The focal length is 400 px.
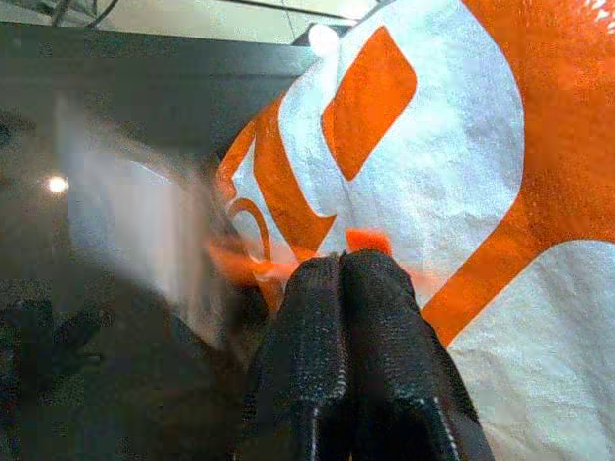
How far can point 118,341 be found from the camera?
270 mm

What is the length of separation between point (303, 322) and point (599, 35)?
5.66 inches

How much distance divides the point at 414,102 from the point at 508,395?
0.454ft

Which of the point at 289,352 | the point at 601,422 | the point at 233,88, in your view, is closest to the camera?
the point at 289,352

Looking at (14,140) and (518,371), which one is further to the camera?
(14,140)

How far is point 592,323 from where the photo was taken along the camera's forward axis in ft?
0.472

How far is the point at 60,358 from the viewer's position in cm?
25.3

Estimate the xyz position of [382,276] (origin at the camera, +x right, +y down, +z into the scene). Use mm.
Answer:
(15, 9, 80)

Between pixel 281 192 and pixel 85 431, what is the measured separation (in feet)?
0.644

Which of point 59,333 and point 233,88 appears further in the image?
point 233,88

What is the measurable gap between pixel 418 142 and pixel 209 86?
231mm

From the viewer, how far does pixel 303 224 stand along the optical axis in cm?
24.9

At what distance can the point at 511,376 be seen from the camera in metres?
0.172

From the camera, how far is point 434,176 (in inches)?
7.12

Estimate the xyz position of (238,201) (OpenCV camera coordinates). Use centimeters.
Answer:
(-5.2, -2.2, 29.8)

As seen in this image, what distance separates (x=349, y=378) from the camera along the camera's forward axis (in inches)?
2.40

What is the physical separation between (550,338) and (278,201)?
16.8 cm

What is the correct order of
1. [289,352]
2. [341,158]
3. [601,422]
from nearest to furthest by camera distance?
1. [289,352]
2. [601,422]
3. [341,158]

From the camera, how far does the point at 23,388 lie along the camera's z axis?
0.240 meters

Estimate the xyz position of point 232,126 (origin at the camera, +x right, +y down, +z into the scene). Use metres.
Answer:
(-0.067, -0.093, 0.353)

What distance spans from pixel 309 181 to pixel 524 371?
14.6 centimetres

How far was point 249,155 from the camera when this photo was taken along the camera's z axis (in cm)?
29.0

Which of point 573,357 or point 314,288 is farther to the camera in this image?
point 573,357
